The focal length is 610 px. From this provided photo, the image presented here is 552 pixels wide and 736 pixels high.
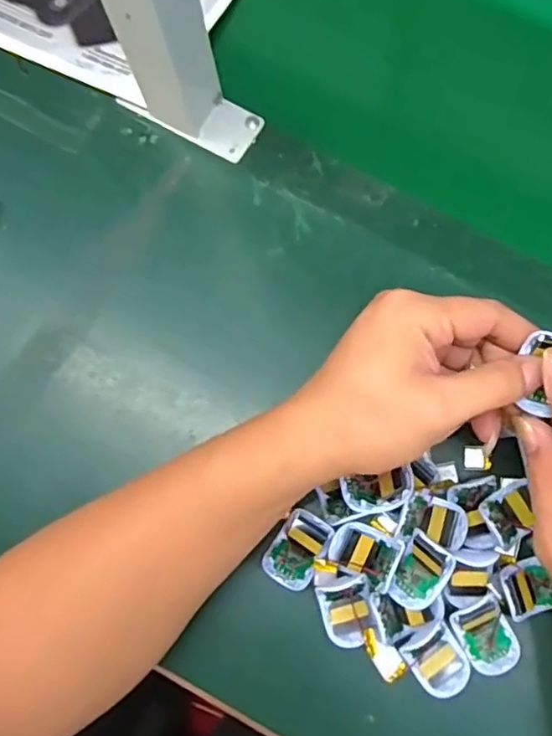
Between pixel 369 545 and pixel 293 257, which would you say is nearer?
pixel 369 545

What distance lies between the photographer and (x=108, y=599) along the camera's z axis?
305 mm

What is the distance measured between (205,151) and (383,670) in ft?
1.157

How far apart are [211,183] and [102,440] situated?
0.600 feet

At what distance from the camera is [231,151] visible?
16.77 inches

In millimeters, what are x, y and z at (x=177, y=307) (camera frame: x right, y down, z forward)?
(-61, -38, 401)

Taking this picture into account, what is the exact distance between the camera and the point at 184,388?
39.6cm

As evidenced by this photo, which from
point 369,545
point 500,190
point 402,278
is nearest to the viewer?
point 369,545

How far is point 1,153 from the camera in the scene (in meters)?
0.437

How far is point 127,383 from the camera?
39.8 centimetres

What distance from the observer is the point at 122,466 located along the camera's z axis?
0.388 meters

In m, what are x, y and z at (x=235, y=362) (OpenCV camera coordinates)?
(-0.024, -0.003, 0.396)

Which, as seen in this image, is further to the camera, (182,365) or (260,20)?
(260,20)

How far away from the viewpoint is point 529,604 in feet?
1.110

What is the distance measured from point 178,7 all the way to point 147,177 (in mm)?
114

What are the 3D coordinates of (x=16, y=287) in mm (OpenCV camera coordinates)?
(-165, -52, 421)

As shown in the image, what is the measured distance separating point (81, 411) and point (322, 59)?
377 mm

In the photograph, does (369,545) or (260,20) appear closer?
(369,545)

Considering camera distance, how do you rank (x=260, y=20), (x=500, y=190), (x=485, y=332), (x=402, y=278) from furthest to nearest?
1. (x=500, y=190)
2. (x=260, y=20)
3. (x=402, y=278)
4. (x=485, y=332)

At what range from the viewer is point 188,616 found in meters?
0.333

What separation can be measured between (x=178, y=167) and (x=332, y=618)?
0.308 m

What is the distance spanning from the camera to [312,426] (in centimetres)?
28.8

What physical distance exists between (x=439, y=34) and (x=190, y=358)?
1.409 feet
